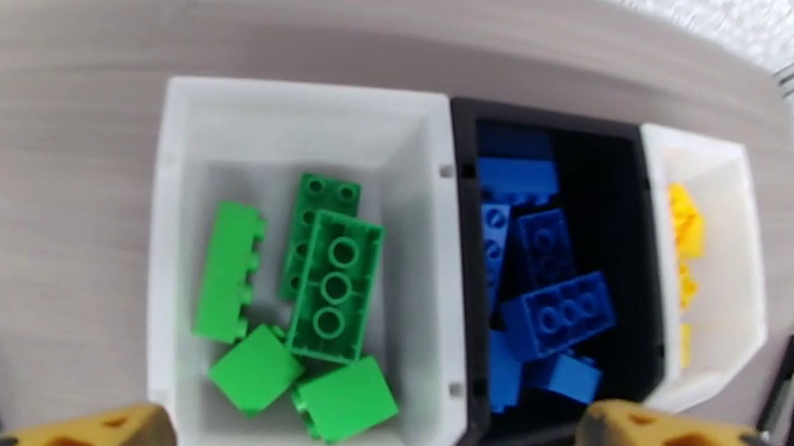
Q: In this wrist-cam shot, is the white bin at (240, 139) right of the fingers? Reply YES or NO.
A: NO
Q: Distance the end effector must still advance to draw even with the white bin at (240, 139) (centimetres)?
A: 15.7 centimetres
